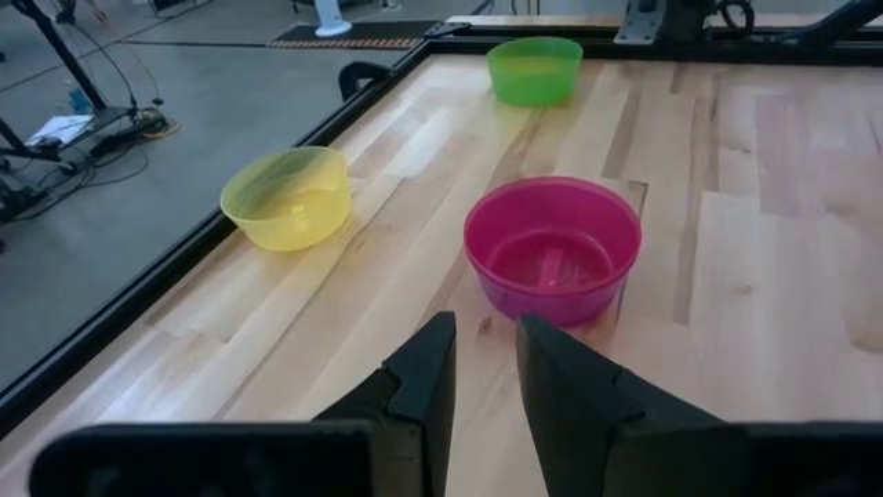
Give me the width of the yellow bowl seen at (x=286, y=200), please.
approx. 11.2 cm

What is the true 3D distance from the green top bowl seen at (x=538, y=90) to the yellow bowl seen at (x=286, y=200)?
approx. 32.5 cm

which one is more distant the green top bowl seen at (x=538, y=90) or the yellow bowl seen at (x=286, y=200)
the green top bowl

